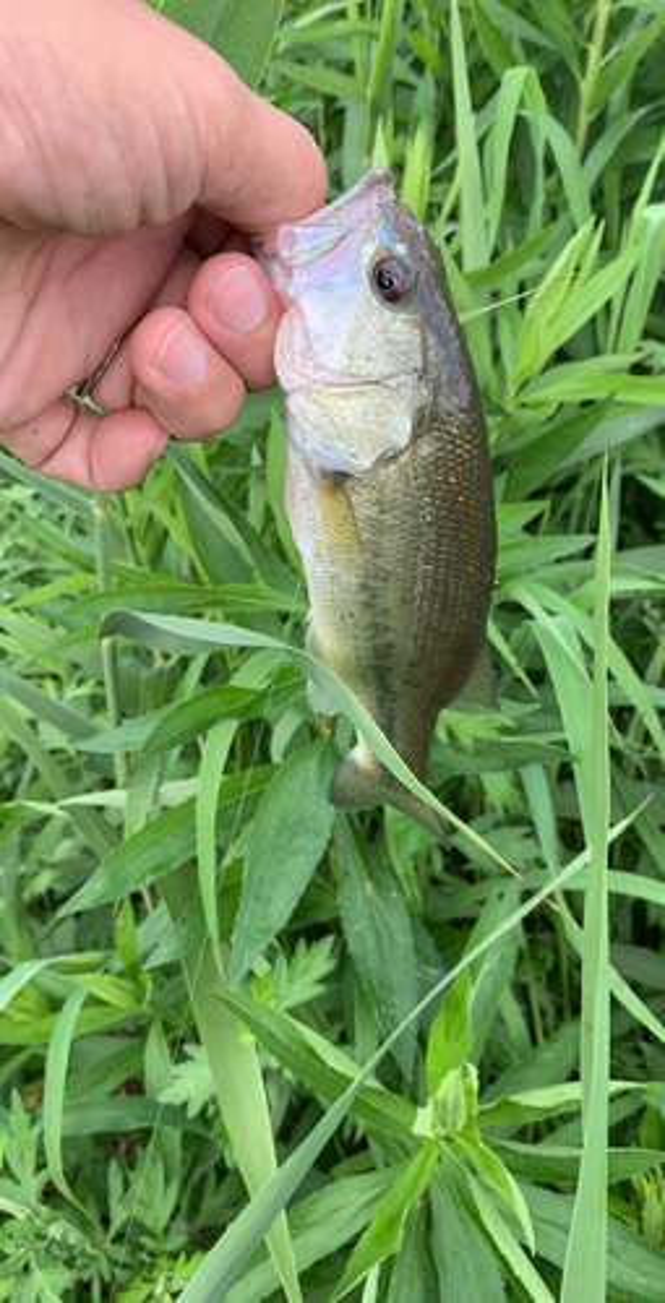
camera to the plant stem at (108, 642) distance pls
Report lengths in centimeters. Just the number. 29.7
